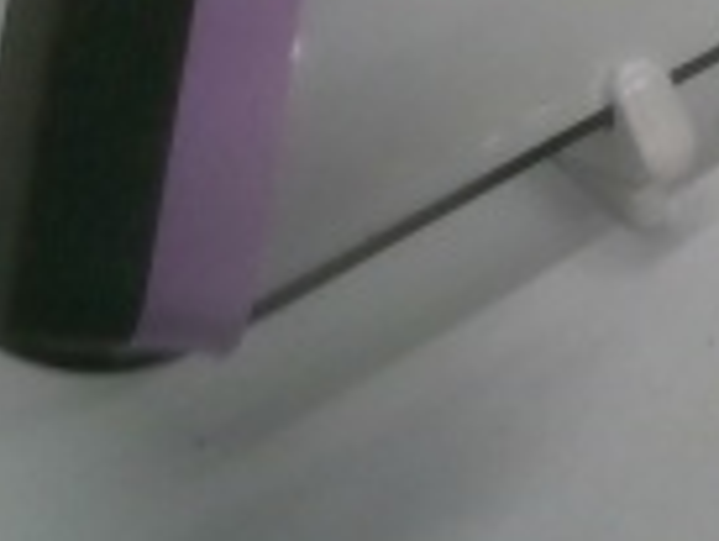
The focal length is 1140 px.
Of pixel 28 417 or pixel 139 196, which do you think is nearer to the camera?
pixel 139 196

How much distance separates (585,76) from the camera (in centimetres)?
20.7

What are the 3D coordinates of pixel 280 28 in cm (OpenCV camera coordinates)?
(-0.9, -2.7, 12.7)

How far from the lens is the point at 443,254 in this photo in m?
0.225

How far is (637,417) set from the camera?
20.4 centimetres

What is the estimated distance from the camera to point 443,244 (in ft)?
0.743

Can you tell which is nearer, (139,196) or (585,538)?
(139,196)

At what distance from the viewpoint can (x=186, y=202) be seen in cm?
12.7

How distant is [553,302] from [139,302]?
108 mm

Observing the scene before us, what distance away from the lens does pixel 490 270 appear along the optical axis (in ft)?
0.729

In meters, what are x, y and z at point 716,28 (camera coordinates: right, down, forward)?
(0.069, -0.047, 0.219)

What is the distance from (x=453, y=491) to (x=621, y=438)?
0.031 metres

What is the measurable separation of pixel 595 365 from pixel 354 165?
59 mm

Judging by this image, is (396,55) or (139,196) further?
(396,55)

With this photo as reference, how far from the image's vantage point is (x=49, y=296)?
12.8 centimetres

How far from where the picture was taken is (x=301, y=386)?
0.207m

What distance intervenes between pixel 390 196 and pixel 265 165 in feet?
0.218

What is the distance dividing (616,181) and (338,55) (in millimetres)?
66

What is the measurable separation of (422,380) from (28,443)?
70mm

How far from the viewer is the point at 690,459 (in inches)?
7.84

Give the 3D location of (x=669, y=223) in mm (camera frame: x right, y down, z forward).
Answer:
(61, -10, 229)
